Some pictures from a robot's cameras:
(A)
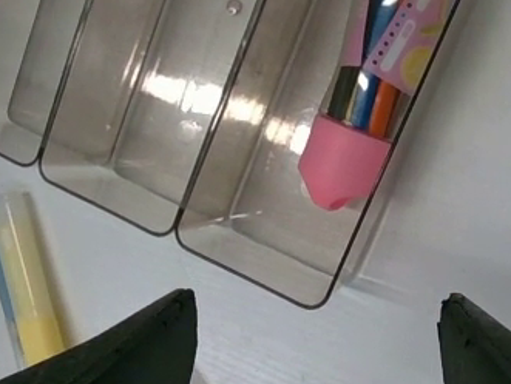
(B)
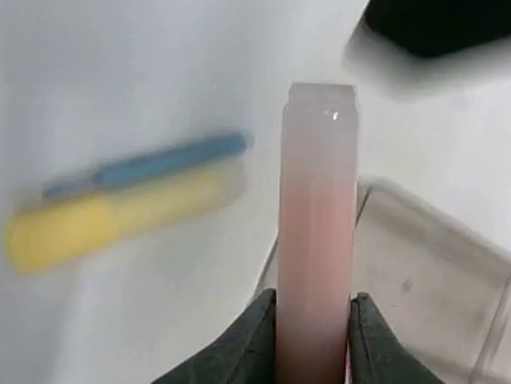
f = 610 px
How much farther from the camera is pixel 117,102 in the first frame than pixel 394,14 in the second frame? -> 26.9 cm
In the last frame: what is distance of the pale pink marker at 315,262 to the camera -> 11.1 cm
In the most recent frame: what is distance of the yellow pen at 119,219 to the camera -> 28.6 cm
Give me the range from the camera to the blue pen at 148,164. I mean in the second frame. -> 29.5 cm
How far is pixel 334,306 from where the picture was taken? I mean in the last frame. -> 11.3 cm
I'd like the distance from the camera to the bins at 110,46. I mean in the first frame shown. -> 36.1 cm
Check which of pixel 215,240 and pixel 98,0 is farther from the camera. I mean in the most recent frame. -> Pixel 215,240
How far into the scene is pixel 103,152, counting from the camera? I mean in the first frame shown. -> 36.6 cm
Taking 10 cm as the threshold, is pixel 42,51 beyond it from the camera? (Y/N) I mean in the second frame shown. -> Y
